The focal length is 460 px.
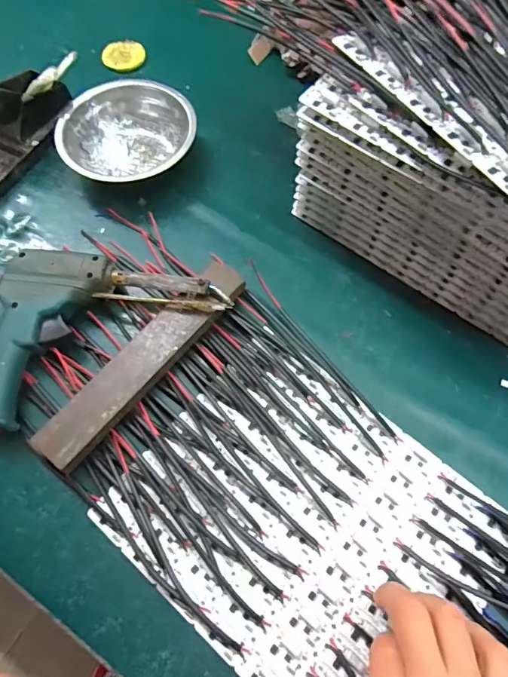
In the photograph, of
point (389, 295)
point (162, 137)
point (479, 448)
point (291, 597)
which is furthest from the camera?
point (162, 137)

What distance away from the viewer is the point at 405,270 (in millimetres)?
401

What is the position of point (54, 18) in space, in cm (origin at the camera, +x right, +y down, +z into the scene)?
(-23.6, -37.9, 54.1)

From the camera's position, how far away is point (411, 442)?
349 millimetres

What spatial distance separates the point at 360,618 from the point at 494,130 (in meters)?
0.322

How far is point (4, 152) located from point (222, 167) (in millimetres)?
222

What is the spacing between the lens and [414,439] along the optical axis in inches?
13.78

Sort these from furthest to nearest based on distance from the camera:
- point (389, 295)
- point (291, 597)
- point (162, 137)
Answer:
point (162, 137) → point (389, 295) → point (291, 597)

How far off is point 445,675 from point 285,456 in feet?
0.518

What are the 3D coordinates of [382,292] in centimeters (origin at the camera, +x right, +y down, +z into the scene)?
(11.4, -4.1, 40.5)

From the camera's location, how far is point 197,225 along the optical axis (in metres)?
0.430

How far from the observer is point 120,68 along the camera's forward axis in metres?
0.508

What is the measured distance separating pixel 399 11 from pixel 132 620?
451 mm

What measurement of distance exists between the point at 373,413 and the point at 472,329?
12.0 centimetres

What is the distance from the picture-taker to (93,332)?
1.263 feet

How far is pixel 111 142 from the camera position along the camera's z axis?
1.533 feet

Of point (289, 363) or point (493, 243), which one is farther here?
point (289, 363)

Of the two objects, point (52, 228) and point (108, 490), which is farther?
point (52, 228)

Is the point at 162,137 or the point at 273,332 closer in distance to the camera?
the point at 273,332

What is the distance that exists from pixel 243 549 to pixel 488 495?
0.182m

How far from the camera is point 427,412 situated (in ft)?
1.186

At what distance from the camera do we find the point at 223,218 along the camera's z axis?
43.5 centimetres

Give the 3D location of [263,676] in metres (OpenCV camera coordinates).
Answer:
(0.006, 0.212, 0.286)
